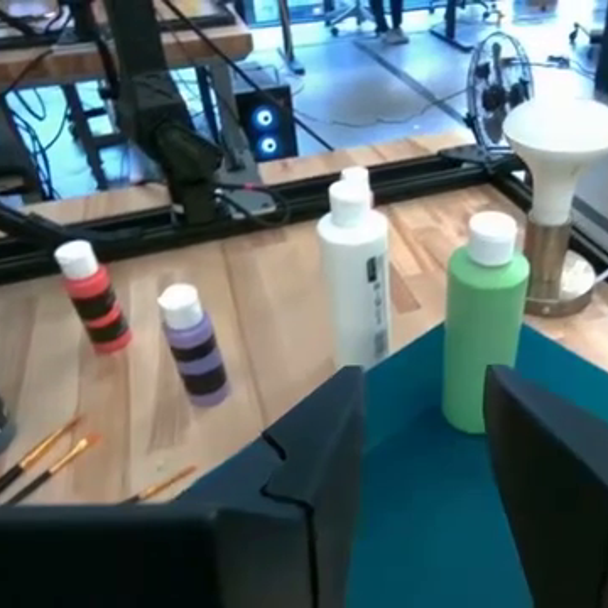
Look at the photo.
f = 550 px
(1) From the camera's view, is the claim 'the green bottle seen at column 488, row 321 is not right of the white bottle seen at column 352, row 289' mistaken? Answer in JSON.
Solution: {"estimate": "yes"}
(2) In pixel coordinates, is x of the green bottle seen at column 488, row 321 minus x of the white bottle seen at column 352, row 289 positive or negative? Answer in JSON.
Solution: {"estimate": "positive"}
